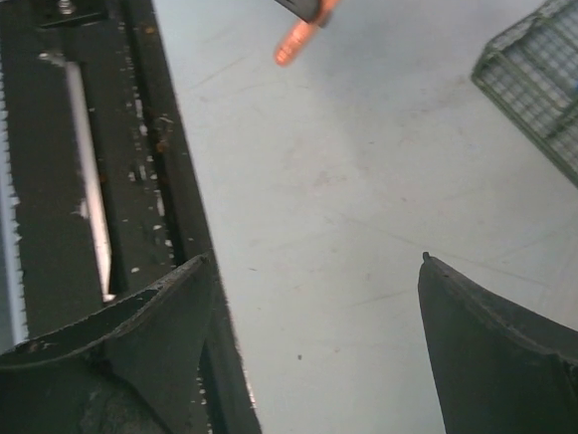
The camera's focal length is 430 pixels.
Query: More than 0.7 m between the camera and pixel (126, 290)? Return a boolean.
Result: false
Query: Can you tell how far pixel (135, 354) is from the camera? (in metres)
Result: 0.087 m
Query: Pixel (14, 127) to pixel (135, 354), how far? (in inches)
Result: 15.5 in
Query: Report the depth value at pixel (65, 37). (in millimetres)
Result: 430 mm
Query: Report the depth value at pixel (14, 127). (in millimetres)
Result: 399 mm
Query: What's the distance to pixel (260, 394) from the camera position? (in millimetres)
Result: 324 mm
